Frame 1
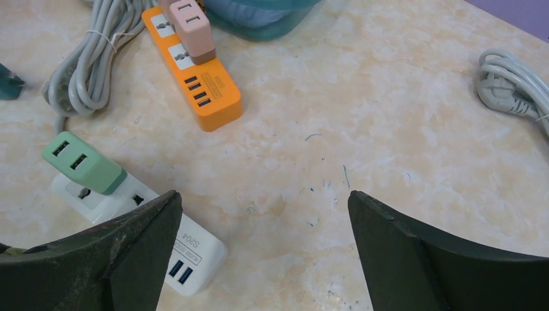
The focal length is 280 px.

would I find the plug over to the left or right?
left

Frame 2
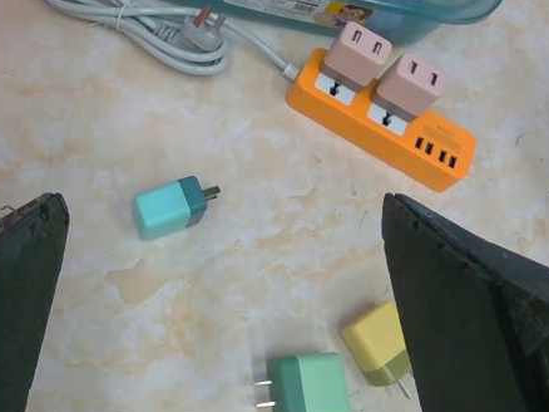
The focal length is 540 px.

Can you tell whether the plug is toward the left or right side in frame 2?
left

